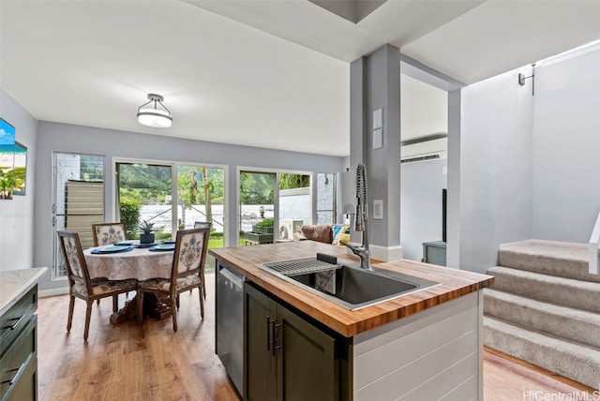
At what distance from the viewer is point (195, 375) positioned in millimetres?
1999

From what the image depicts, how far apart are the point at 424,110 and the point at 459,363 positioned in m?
3.10

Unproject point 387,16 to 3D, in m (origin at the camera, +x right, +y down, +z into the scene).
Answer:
(0.50, -1.04, 1.55)

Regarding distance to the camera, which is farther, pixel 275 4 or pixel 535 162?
pixel 535 162

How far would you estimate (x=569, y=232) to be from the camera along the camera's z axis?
310cm

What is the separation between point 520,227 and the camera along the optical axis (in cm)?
320

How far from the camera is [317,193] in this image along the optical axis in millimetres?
6445

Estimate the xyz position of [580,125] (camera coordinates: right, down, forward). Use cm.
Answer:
(309, -83, 301)

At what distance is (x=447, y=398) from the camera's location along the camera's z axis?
1152 millimetres

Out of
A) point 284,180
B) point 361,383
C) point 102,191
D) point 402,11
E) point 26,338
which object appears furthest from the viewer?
point 284,180

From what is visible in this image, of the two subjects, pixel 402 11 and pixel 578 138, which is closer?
pixel 402 11

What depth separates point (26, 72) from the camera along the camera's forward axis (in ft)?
7.83

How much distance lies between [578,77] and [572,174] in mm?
1065

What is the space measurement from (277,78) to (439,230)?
372 centimetres

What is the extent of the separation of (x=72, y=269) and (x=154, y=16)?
2462 millimetres

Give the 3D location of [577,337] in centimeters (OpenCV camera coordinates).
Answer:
(208, 103, 205)

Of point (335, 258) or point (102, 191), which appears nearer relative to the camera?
point (335, 258)

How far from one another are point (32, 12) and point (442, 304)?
2.72 meters

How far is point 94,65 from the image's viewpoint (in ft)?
7.43

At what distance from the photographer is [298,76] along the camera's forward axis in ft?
8.28

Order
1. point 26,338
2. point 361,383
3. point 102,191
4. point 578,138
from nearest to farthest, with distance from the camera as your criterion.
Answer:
point 361,383, point 26,338, point 578,138, point 102,191

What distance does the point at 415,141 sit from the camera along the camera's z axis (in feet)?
17.2

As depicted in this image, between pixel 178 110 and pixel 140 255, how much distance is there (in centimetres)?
182
